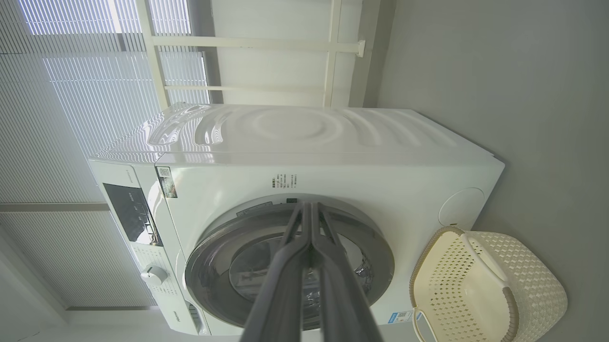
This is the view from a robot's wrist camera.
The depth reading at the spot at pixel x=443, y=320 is 22.7 in.
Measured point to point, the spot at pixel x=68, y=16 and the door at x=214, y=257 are 62.7 in apart.
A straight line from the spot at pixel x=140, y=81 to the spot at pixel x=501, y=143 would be 65.8 in long.
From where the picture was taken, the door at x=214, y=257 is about 19.5 in away.
